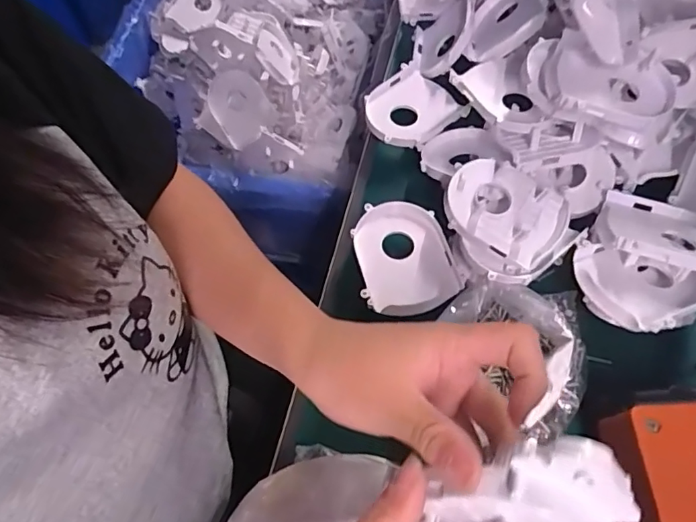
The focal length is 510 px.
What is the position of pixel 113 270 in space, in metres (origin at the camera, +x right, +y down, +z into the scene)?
(-0.116, 0.005, 0.252)

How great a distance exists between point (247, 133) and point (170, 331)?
0.362 metres

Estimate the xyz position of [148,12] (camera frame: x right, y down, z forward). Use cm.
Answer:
(-28.2, -35.1, 72.0)

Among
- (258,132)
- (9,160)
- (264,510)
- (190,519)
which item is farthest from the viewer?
(258,132)

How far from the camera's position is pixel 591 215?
0.390 m

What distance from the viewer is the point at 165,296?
0.925 feet

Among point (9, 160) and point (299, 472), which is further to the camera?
point (299, 472)

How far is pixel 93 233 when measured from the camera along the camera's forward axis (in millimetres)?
239

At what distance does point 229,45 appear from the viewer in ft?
1.951

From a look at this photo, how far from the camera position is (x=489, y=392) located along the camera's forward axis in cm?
24.4

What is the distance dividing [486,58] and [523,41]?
0.030m

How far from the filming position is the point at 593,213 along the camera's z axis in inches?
15.28

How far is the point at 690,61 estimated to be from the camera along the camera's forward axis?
1.123 feet

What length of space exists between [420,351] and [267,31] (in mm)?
500

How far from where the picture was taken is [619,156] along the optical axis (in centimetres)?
39.7

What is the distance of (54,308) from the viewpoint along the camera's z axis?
221 mm

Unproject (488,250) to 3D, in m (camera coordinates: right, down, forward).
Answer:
(0.095, -0.007, 0.350)

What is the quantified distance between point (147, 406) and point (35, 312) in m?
0.089

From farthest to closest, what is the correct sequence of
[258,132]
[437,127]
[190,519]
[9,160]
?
[258,132], [437,127], [190,519], [9,160]

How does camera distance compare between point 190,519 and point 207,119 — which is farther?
point 207,119

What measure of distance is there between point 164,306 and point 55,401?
0.075 meters

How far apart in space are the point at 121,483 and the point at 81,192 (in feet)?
0.485

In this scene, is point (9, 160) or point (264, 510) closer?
point (9, 160)
